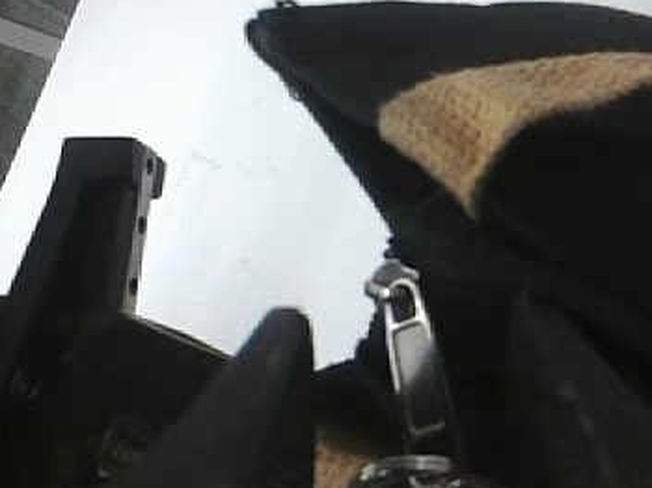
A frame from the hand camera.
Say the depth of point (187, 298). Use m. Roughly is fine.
0.47 m

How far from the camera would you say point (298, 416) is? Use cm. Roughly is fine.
11 cm

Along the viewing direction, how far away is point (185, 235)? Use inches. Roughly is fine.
19 in

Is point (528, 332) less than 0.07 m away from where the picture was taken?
No

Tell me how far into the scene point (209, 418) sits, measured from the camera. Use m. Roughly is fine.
0.09 m

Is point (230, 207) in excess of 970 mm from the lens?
No

